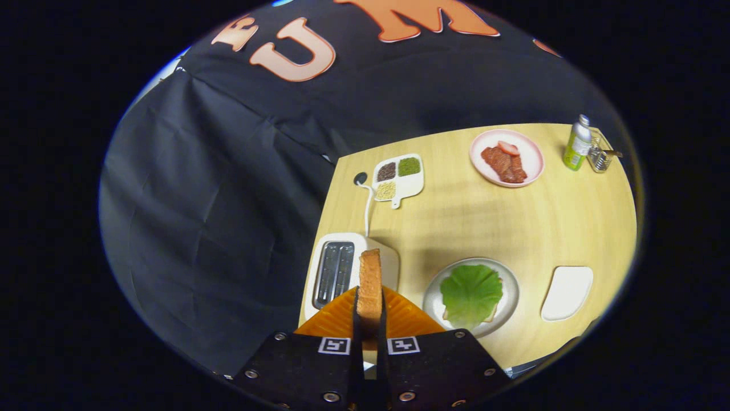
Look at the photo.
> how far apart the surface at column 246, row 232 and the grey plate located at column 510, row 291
0.982 metres
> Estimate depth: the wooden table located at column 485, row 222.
0.363 metres
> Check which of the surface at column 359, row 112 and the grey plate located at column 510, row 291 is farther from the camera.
The surface at column 359, row 112
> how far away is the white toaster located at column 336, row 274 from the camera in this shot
0.312 metres
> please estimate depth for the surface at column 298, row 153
0.847 metres
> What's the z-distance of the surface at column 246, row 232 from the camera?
0.736 metres
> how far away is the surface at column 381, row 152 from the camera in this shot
0.650 metres
